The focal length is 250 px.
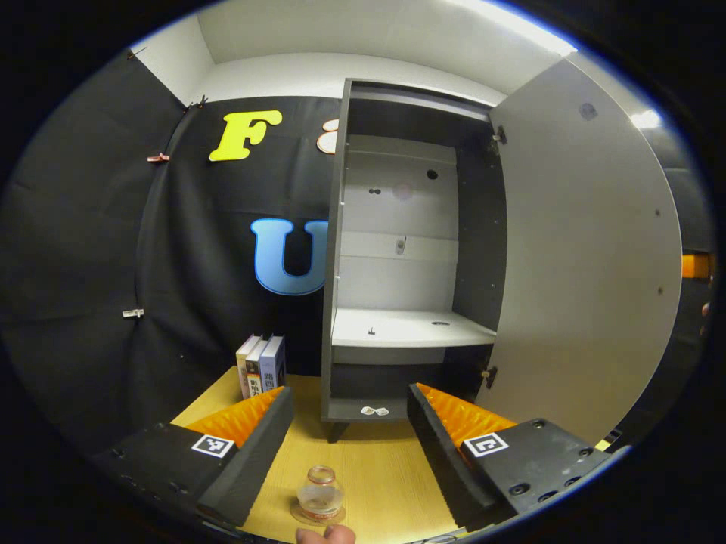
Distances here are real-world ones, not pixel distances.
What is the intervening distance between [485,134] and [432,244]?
1.317ft

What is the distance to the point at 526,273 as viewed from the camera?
0.37 metres

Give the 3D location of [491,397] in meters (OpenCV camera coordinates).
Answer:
(0.276, 0.296, 0.395)

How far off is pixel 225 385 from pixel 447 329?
72.2 cm

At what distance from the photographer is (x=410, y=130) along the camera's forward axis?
60.2cm

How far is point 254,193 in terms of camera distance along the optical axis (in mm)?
796

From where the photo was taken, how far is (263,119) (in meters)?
0.79

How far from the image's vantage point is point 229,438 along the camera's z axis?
0.07 metres

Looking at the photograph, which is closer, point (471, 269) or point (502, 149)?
point (502, 149)

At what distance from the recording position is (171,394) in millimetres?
720

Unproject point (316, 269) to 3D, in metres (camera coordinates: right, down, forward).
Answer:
(-0.162, -0.011, 0.835)

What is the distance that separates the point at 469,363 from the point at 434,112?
0.72 meters

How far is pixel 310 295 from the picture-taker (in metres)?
0.83

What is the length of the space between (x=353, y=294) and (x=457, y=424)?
60.6 centimetres

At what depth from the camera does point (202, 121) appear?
0.71m

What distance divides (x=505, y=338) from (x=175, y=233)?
3.644 ft

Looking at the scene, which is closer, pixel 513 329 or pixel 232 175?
pixel 513 329

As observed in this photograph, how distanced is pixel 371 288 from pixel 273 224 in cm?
44.0

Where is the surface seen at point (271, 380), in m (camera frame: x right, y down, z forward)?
(-0.202, 0.279, 0.468)

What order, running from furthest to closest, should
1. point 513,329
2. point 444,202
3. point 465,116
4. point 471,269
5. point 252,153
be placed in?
1. point 252,153
2. point 444,202
3. point 471,269
4. point 465,116
5. point 513,329

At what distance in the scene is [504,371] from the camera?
0.38m

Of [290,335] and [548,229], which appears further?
[290,335]

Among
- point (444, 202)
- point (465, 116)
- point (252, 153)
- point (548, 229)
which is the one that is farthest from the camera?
point (252, 153)
